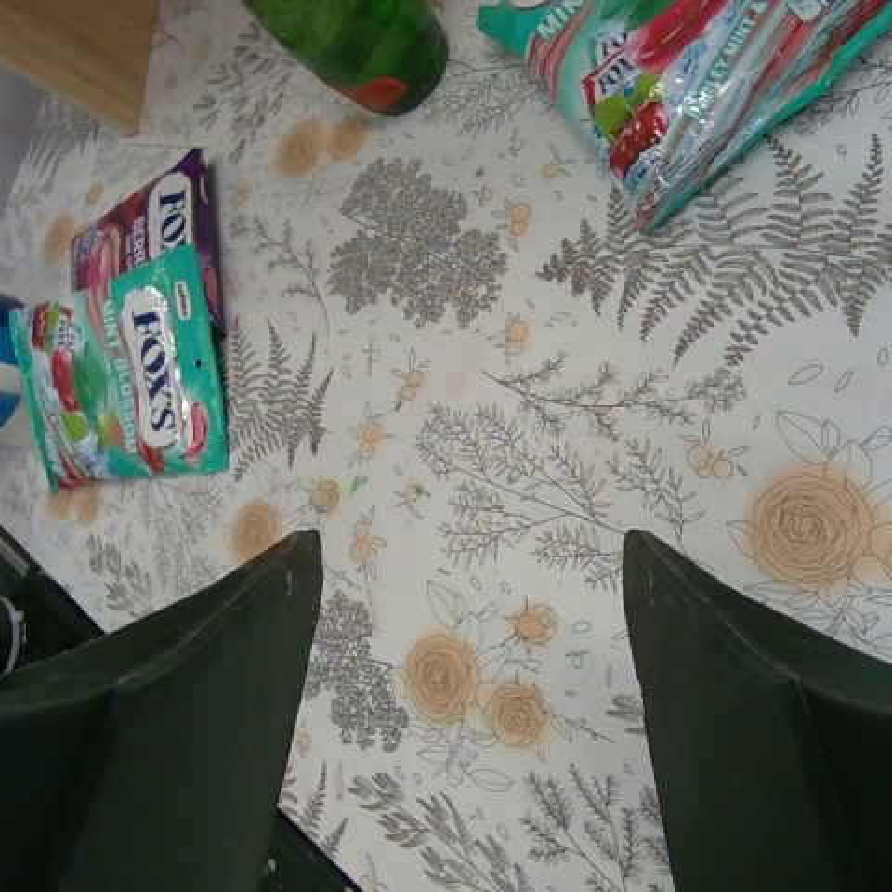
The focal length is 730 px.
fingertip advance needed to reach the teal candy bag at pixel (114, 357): 26 centimeters
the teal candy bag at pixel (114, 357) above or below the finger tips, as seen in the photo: above
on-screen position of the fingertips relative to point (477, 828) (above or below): above
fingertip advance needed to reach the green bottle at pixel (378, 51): 30 centimeters
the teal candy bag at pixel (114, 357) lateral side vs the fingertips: left
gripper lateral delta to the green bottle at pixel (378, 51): left: 5 centimeters
